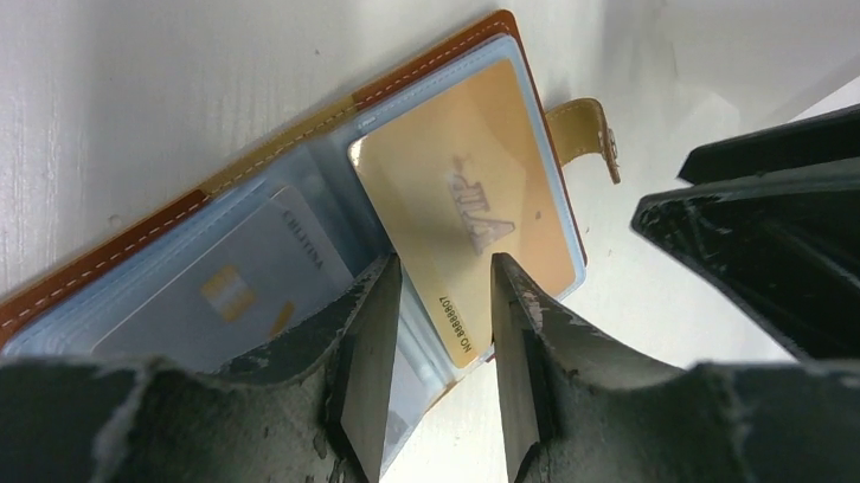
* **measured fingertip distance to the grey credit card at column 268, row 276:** 2 inches
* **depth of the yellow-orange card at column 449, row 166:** 6 inches
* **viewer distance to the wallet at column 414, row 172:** 5 inches
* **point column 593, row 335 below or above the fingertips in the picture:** below
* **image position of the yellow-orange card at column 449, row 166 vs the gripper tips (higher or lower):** higher
